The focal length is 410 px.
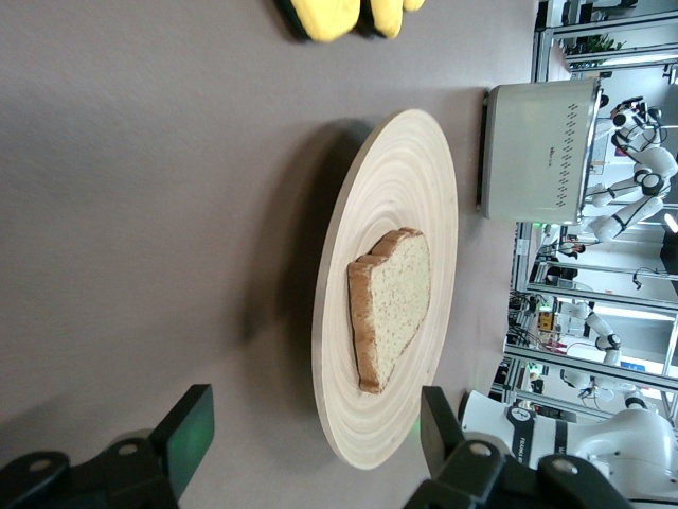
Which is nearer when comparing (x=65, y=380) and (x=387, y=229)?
(x=65, y=380)

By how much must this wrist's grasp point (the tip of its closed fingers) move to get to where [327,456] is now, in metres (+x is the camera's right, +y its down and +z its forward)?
(-0.003, 0.113, 0.199)

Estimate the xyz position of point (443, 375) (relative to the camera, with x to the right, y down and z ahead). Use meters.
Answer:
(0.176, 0.204, 0.716)

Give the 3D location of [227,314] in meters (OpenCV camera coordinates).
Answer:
(-0.065, 0.031, 0.232)

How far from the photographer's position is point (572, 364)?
145.5cm

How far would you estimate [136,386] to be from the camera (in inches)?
7.32

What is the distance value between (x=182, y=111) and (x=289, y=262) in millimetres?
120

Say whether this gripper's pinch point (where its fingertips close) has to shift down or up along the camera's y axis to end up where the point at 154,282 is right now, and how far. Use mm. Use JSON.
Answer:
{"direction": "up", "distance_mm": 51}

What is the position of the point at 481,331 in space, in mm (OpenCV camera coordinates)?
(347, 180, 1022)

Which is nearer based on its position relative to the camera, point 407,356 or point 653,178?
point 407,356

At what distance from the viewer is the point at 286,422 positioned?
298 millimetres

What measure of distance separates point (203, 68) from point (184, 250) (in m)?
0.089

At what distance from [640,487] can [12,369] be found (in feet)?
3.039

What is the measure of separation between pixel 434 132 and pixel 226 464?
0.989ft

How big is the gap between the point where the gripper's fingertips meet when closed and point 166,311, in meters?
0.088

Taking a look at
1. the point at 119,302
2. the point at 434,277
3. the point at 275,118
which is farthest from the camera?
the point at 434,277

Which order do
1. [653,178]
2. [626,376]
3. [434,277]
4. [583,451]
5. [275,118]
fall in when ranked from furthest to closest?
[653,178]
[626,376]
[583,451]
[434,277]
[275,118]

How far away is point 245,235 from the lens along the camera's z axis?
0.238m

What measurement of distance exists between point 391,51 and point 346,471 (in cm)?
40.5

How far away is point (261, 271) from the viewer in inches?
9.99

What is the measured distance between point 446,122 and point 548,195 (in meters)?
0.280

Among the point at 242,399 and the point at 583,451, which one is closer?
the point at 242,399

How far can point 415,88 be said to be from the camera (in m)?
0.442

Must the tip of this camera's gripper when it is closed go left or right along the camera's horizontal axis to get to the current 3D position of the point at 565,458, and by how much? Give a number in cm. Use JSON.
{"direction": "right", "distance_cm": 6.6}

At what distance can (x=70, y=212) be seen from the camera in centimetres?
15.3

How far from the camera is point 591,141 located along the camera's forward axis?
0.668 m

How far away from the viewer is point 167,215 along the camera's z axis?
19.0cm
